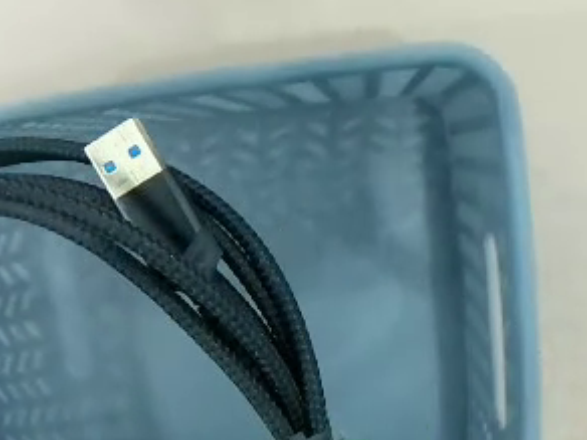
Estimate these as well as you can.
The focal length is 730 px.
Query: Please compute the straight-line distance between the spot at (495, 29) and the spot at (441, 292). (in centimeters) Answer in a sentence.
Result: The distance is about 14.2 centimeters.
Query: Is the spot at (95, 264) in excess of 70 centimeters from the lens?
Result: No.
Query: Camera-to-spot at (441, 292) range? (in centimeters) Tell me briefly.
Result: Depth: 37.8 centimeters.
